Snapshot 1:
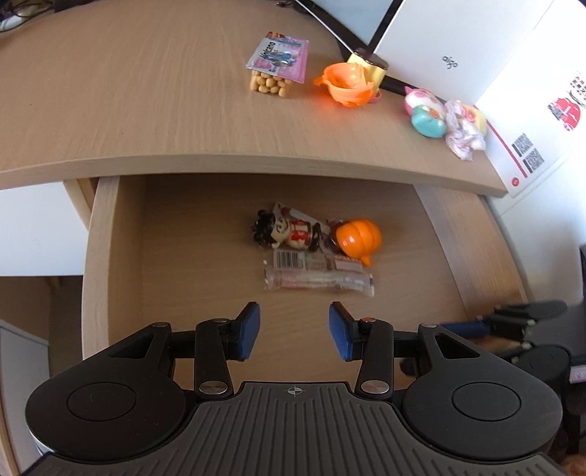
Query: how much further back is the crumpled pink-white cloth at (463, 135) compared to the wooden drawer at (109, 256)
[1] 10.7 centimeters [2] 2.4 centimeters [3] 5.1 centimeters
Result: 1
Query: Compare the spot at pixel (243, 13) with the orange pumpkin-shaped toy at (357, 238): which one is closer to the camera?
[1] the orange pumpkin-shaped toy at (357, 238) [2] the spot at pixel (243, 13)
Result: 1
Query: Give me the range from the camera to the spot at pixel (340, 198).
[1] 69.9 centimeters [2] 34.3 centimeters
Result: 2
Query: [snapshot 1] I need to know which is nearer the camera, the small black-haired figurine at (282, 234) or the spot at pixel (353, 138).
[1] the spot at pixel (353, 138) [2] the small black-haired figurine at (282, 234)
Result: 1
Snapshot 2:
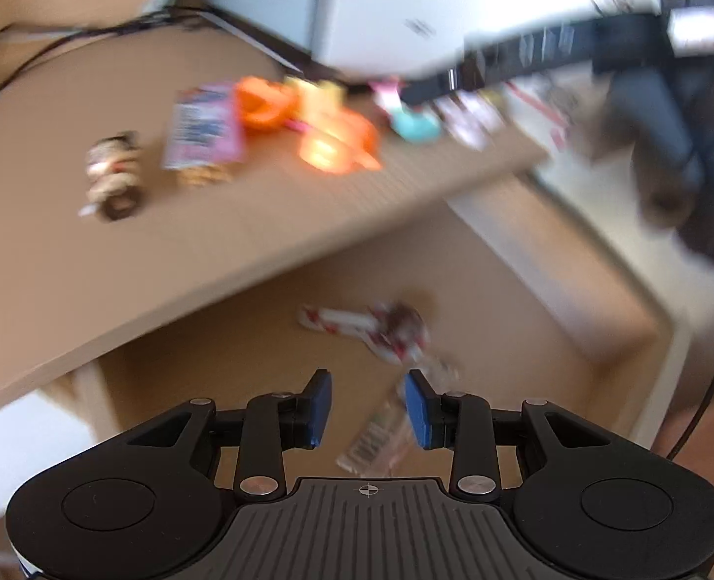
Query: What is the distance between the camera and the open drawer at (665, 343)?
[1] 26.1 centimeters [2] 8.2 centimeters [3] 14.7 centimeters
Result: 1
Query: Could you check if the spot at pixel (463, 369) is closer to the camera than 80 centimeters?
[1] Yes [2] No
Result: 1
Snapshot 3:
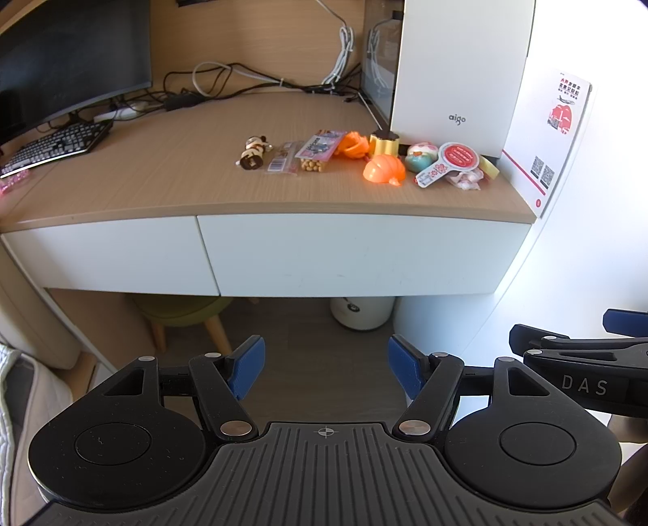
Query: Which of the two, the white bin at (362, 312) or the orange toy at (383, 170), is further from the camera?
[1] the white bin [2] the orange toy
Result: 1
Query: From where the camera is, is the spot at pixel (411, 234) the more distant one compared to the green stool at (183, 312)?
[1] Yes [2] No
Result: 2
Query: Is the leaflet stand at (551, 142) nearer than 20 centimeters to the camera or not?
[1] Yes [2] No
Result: 2
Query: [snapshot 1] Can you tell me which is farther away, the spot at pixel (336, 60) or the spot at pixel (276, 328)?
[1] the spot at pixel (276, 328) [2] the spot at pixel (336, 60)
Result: 2
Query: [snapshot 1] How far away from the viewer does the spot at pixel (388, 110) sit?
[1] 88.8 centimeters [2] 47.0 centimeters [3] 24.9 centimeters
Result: 3
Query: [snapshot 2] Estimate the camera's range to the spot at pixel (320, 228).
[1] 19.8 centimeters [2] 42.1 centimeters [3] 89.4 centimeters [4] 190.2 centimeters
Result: 1
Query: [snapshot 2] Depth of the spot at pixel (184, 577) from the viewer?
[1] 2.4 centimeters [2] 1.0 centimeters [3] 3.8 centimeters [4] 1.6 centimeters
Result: 3
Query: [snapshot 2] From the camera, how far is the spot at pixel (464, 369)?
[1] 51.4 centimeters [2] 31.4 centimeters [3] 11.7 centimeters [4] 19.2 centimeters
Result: 2
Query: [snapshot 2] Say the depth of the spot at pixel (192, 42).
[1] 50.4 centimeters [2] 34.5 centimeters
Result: 2
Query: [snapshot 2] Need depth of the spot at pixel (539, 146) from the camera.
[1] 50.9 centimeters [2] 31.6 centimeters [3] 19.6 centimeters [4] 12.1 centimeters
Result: 2
